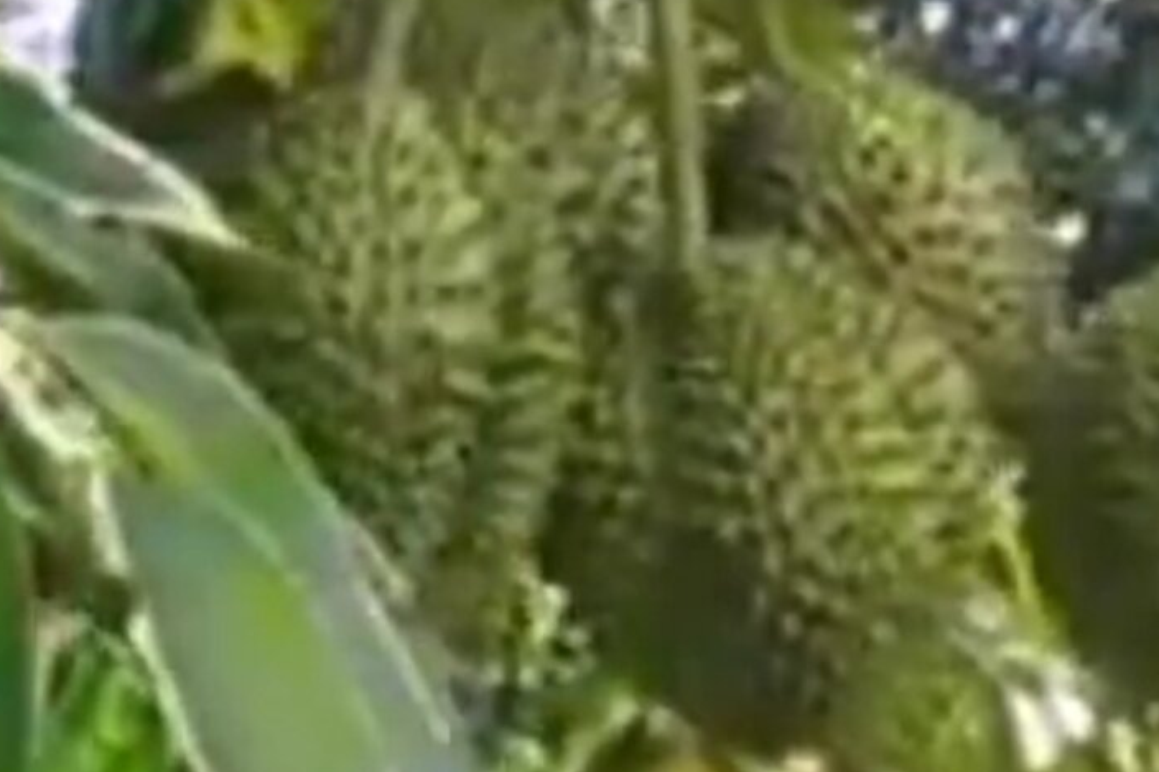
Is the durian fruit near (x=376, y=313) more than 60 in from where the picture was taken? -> yes
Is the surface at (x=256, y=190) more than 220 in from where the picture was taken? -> no
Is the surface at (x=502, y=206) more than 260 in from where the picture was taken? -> no
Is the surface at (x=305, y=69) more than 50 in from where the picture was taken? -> yes
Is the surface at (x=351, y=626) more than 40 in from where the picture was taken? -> yes
